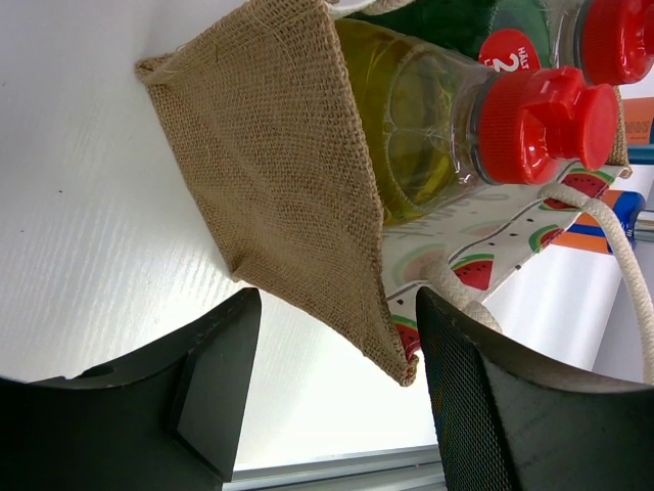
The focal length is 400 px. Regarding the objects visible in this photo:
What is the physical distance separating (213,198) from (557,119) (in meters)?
0.184

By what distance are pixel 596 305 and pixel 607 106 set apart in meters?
0.747

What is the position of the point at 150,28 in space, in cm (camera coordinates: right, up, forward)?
(-9.7, 11.6, 21.1)

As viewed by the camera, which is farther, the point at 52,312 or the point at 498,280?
the point at 52,312

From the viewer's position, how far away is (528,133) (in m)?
0.098

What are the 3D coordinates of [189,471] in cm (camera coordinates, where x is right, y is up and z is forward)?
(-3.0, -4.7, 8.2)

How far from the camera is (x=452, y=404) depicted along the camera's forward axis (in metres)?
0.104

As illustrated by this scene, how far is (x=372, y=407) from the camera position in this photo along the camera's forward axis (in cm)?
38.6

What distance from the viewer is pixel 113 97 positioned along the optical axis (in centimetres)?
20.7

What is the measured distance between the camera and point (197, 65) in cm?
16.4

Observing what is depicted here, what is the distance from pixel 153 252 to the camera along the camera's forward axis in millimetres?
235

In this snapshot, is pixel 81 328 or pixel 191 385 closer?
pixel 191 385

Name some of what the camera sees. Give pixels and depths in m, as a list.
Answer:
- yellow-green bottle [409,123]: 0.119 m
- canvas bag [276,173]: 0.167 m

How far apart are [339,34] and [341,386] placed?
11.57 inches

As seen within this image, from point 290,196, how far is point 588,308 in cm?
70.5

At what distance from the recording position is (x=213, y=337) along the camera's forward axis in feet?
0.321

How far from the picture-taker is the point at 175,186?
0.771ft

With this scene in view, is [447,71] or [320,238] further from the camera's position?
[320,238]
